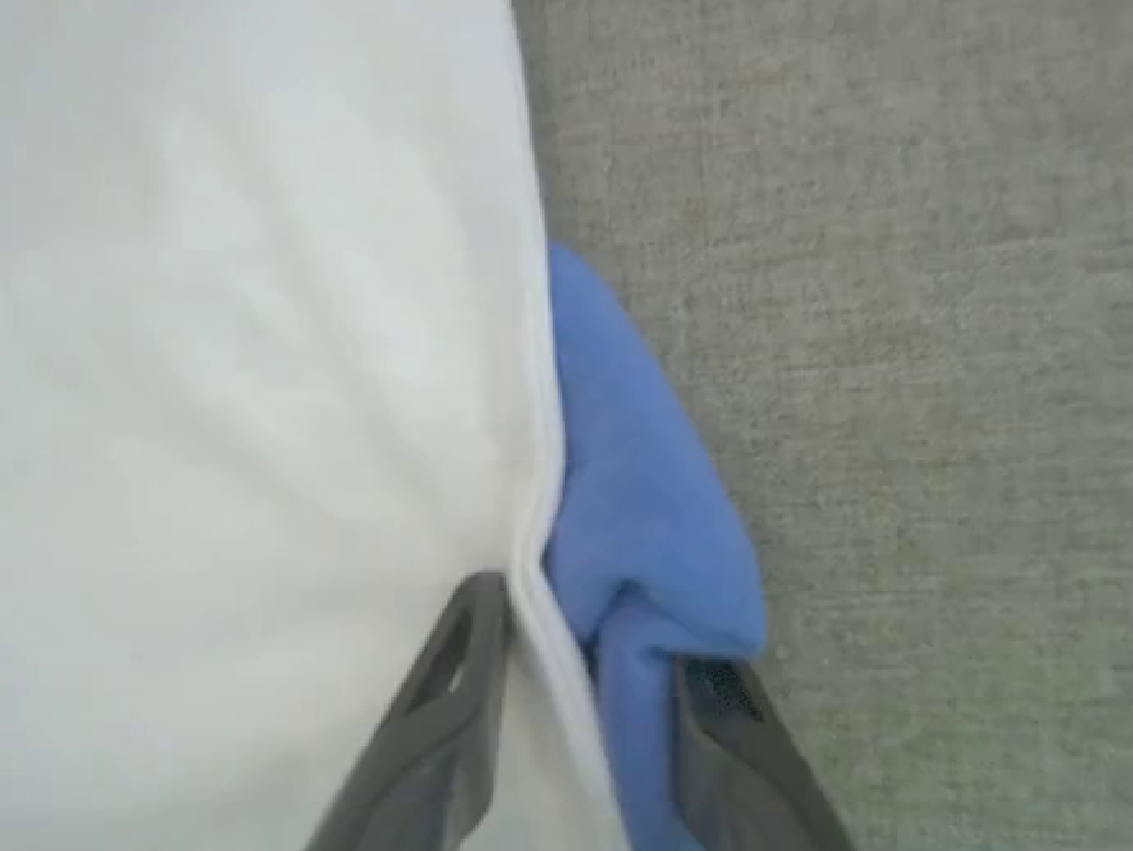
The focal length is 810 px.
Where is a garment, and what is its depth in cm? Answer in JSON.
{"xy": [651, 561], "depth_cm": 8.9}
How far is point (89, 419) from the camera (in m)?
0.119
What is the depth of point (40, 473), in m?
0.121
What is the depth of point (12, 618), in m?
0.120
